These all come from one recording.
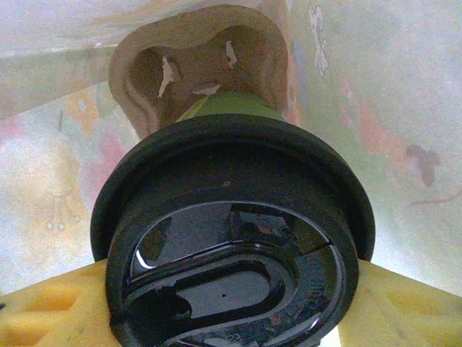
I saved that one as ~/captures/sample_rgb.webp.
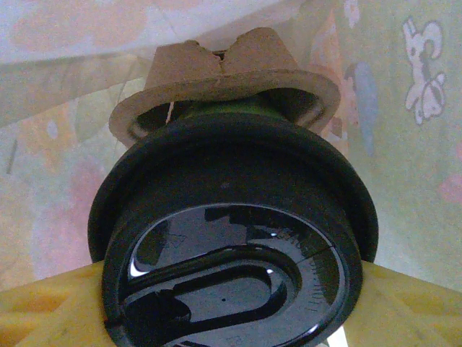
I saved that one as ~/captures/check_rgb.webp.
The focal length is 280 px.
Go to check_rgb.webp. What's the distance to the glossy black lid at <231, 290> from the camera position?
Approximately 0.079 metres.
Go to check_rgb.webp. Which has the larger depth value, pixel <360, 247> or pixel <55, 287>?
Pixel <360, 247>.
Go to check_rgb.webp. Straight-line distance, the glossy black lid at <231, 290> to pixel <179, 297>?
Around 0.015 metres.
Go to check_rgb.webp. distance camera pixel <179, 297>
Depth: 0.080 metres.
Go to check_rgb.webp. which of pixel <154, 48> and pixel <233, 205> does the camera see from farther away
The more distant is pixel <154, 48>.
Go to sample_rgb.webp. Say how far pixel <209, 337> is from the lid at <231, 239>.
I get 0.037 metres.
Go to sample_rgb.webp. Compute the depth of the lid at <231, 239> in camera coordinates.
Close to 0.075 metres.
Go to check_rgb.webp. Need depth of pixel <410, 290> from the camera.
Looks like 0.071 metres.
